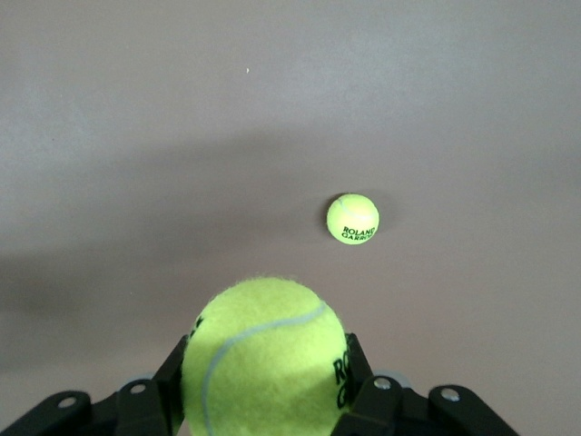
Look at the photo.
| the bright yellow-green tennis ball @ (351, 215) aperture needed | 65 mm |
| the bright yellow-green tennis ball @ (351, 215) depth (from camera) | 440 mm |
